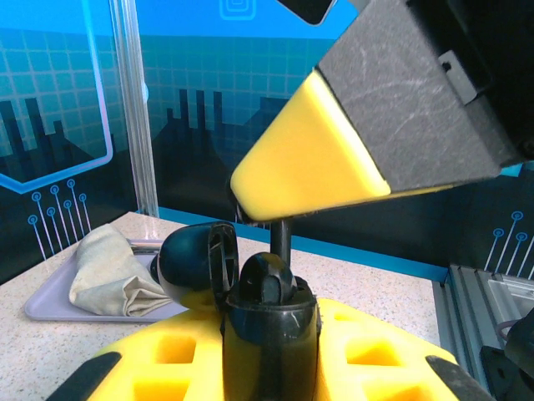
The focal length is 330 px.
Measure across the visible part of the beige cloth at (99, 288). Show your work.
Physical span ≈ 12.6 cm
Edges: (76, 306), (138, 261)
Span in the image = sqrt((138 - 76)^2 + (306 - 261)^2) = 77 px
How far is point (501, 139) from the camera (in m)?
0.091
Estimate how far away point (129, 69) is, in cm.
71.2
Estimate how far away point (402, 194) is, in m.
0.081
